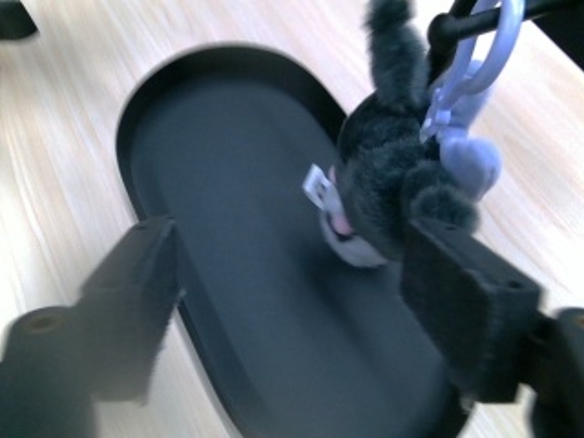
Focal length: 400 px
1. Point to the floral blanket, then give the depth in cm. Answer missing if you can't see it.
missing
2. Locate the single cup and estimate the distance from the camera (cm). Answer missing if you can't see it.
missing
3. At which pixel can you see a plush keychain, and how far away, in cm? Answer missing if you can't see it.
[393, 177], 18 centimeters
